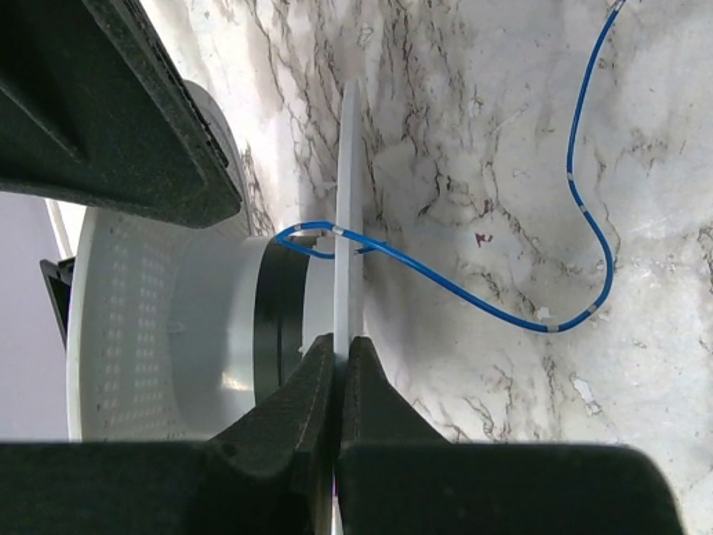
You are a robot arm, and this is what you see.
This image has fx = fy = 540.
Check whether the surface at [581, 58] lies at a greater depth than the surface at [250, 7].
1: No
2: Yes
1
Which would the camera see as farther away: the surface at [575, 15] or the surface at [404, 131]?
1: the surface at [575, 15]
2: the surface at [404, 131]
2
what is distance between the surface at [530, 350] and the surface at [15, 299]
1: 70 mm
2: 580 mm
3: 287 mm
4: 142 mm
2
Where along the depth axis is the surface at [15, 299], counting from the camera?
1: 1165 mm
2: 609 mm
2
